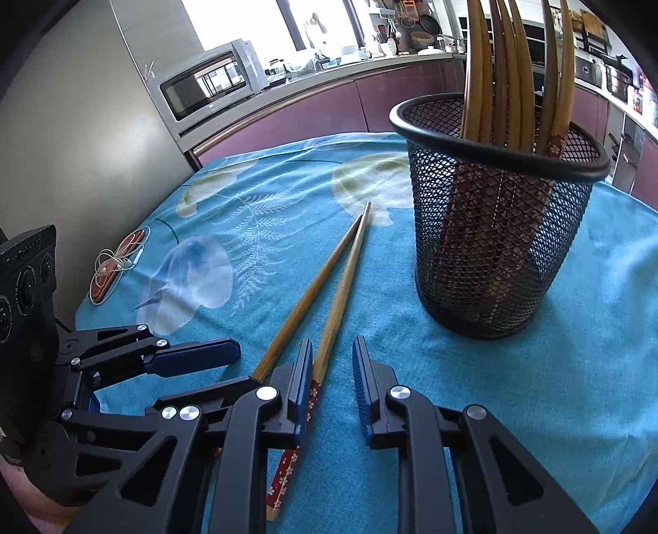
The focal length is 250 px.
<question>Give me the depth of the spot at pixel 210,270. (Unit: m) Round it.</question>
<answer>0.21 m.</answer>
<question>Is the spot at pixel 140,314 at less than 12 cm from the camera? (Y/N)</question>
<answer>N.</answer>
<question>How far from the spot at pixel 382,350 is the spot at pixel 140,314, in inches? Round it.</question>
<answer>9 in.</answer>
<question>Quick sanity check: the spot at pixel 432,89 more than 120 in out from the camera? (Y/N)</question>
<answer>N.</answer>
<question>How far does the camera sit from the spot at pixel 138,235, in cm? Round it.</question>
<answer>33 cm.</answer>
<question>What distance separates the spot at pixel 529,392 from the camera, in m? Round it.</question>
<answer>0.08 m.</answer>
